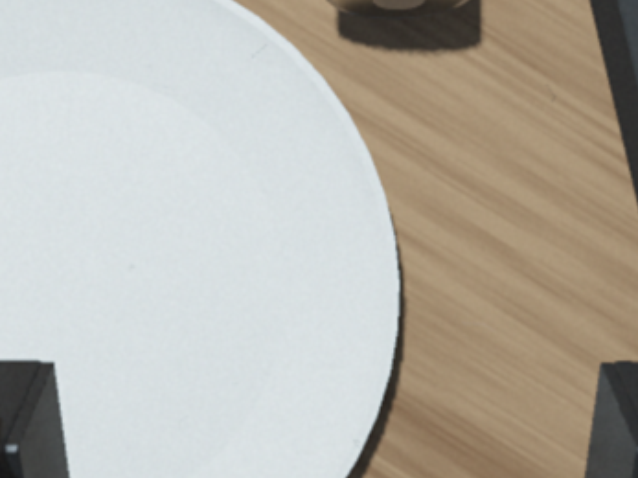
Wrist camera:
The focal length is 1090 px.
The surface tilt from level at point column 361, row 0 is 90 deg.
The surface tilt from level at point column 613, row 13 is 88 deg.
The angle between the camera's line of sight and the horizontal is 82 deg.
